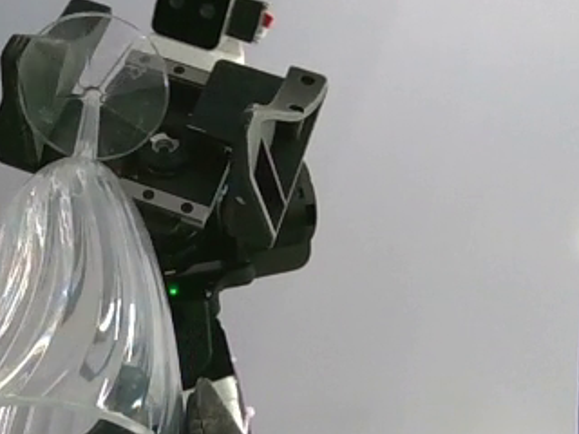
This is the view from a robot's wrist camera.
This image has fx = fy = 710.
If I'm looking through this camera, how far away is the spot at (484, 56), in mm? 858
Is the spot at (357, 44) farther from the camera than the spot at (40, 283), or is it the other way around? spot at (357, 44)
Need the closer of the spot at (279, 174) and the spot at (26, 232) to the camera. spot at (26, 232)
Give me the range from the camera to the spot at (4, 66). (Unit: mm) 274
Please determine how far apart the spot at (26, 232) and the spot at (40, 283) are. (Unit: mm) 17
